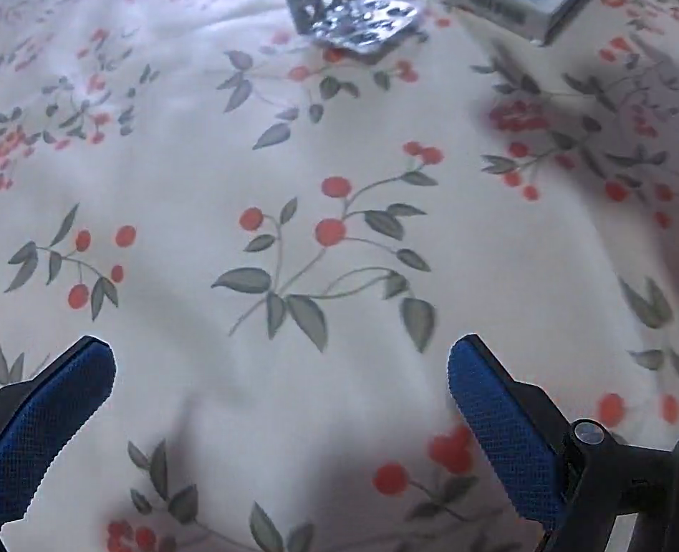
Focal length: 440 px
What's the depth to point (x=572, y=16)?
A) 10.4 centimetres
B) 20.9 centimetres
B

What's the distance to point (x=520, y=239) from the camera position?
A) 47.6 centimetres
B) 27.3 centimetres
C) 15.7 centimetres
C

Depth of point (x=8, y=415) from the viewer?
A) 6.8 centimetres
B) 10.2 centimetres
A

What's the depth of point (x=165, y=504) in this frame?
A) 49.8 centimetres
B) 12.8 centimetres
C) 25.3 centimetres
B

Estimate the distance between the camera and point (x=123, y=64).
A) 23.2 centimetres
B) 10.6 centimetres
A

How long would a straight line from point (x=165, y=504) to point (x=458, y=3) be?
A) 40.5 centimetres
B) 28.5 centimetres
B

Distance of point (x=458, y=3) from the lens?
A) 31.4 centimetres
B) 21.8 centimetres
B

What depth would a depth sensor at the camera report for point (x=487, y=440)?
A) 2.7 centimetres
B) 9.6 centimetres
C) 5.1 centimetres
B

